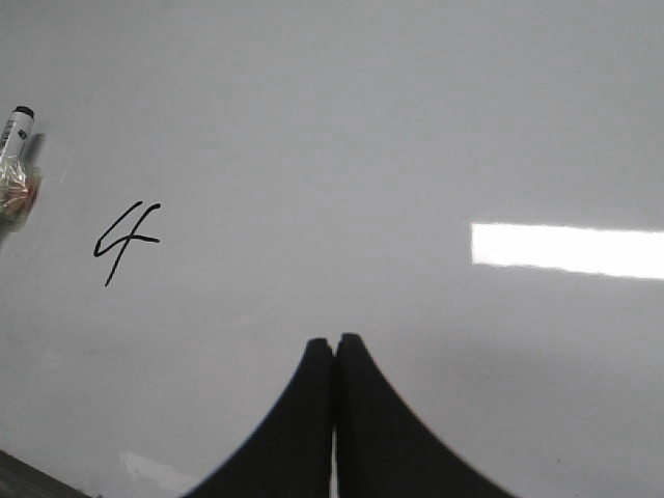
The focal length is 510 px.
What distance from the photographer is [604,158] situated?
0.800ft

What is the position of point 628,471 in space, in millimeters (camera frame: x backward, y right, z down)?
(-194, 111, 88)

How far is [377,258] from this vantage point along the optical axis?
10.46 inches

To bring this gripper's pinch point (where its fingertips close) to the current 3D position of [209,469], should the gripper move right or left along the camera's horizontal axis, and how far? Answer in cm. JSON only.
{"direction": "left", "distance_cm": 6.3}

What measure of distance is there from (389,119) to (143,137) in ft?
0.617

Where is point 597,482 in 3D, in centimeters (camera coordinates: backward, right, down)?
(-19.6, 10.0, 9.4)

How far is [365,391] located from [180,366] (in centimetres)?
21.7

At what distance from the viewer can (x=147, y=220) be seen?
337mm

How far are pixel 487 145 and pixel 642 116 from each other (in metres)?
0.072

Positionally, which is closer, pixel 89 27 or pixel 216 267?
pixel 216 267

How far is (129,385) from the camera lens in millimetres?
288

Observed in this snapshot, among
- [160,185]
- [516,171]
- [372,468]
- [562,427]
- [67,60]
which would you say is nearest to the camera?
[372,468]

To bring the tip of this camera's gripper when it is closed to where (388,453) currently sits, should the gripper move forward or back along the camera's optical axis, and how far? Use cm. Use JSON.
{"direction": "back", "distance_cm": 4.6}

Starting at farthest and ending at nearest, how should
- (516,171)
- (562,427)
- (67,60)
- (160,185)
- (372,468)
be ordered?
1. (67,60)
2. (160,185)
3. (516,171)
4. (562,427)
5. (372,468)

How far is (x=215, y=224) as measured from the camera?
315 mm

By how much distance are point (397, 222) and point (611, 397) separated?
12.4 cm

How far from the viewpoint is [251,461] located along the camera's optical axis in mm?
70

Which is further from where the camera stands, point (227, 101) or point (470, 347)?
point (227, 101)

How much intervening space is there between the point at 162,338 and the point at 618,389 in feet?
0.755

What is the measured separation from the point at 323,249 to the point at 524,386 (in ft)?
0.398

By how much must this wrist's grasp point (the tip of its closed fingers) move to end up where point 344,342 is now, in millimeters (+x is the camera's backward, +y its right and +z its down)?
(6, 1, -9)

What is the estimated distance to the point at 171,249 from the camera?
0.319 meters

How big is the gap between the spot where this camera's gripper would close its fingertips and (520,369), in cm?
13.2

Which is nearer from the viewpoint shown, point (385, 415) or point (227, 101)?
point (385, 415)

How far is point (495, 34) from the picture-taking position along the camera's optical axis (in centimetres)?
29.8

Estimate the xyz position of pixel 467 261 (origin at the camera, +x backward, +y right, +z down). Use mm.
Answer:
(-248, 64, 12)

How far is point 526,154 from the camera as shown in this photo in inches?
10.22
